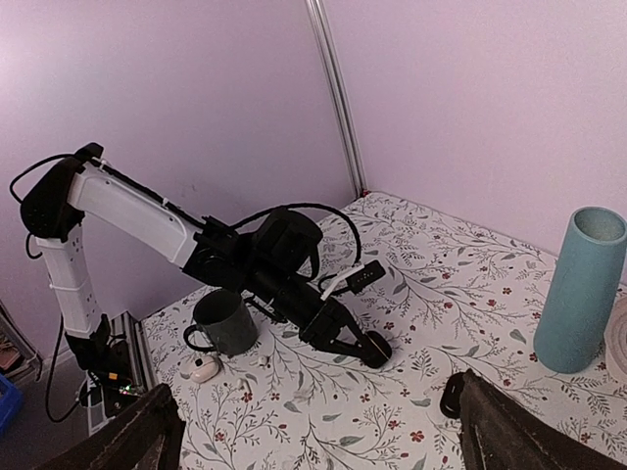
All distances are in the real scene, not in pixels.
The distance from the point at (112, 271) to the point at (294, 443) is 58.2 cm.
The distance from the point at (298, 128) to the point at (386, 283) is 46.5 cm.
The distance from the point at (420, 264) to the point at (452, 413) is 32.2 cm.
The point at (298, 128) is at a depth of 83.6 cm.
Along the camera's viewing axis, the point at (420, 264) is 62.0 cm out.
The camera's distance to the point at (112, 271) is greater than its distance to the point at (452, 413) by 34.8 cm.
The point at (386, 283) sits 60.4 cm from the camera.
